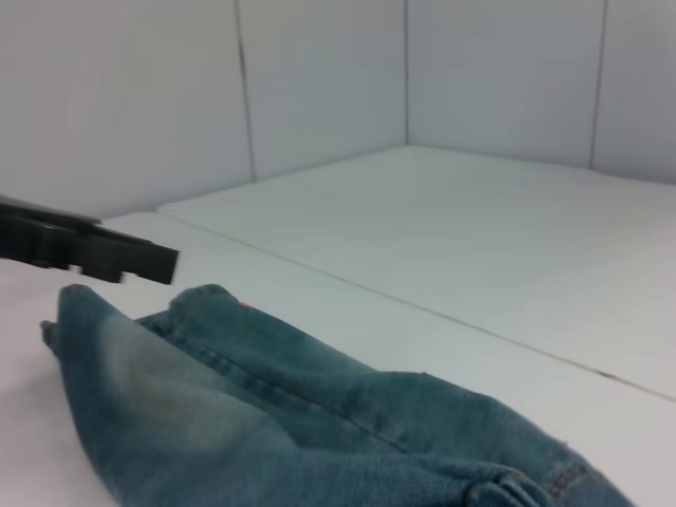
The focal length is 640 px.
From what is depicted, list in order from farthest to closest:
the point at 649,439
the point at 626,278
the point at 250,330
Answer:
1. the point at 626,278
2. the point at 250,330
3. the point at 649,439

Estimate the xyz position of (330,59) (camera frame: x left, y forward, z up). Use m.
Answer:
(0.026, 1.104, 0.336)

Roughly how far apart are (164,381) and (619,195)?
747 mm

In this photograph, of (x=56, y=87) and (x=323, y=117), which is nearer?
(x=56, y=87)

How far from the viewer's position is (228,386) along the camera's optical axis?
1.473 ft

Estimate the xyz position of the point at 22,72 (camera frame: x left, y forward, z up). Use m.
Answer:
(0.394, 0.789, 0.224)

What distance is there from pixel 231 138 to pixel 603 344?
67.6 cm

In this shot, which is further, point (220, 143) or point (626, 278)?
point (220, 143)

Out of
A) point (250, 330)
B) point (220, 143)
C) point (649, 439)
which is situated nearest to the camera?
point (649, 439)

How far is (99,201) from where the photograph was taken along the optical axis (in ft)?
2.943

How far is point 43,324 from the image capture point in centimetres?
55.8

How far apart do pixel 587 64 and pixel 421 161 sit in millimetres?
326

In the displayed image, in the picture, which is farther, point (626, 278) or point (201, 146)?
point (201, 146)

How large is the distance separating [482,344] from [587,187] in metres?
0.553

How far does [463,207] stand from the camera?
915mm

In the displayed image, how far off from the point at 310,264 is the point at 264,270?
0.170 feet

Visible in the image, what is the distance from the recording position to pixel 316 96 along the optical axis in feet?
3.624

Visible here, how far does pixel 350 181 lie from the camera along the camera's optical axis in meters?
1.081

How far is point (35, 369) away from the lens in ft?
1.744

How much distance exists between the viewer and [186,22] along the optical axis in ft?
2.999

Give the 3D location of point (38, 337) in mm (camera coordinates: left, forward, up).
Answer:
(278, 586, -75)

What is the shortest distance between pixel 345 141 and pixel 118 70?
0.439 metres

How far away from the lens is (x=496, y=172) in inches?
43.03
